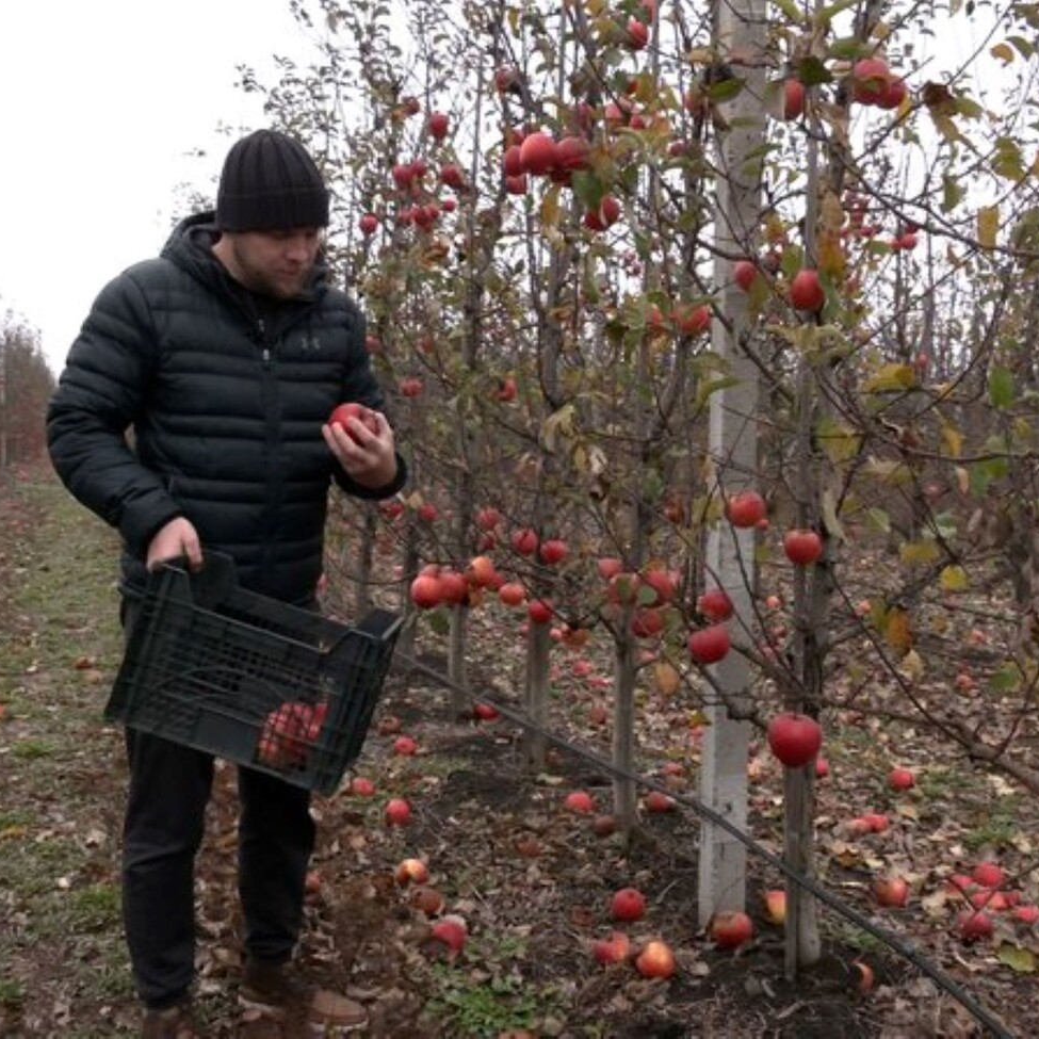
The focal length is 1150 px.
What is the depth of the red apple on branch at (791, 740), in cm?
239.6
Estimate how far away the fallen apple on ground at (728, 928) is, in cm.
307.2
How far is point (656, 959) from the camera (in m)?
2.951
